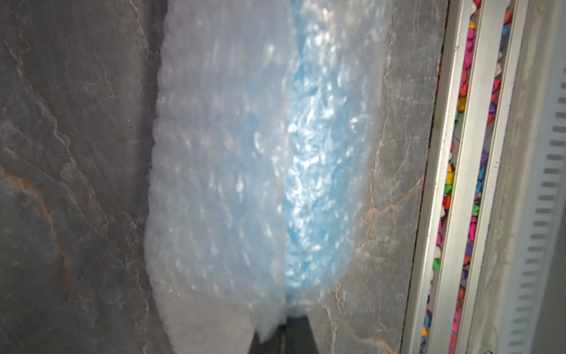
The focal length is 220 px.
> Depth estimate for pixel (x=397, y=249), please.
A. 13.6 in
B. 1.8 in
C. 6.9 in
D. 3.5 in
C
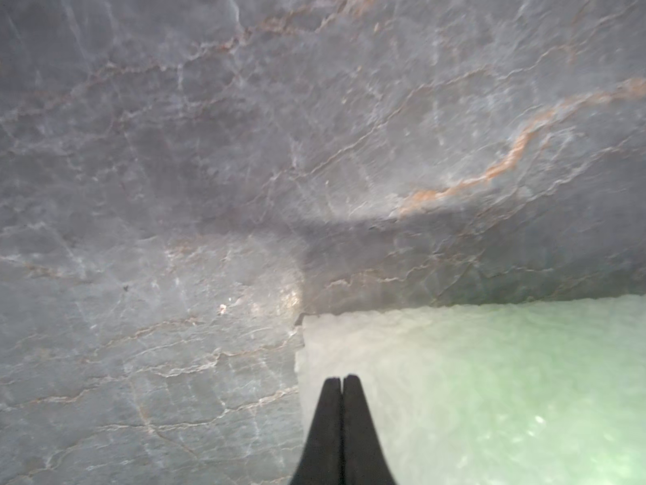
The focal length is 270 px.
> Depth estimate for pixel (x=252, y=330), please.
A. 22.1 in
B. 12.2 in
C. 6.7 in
C
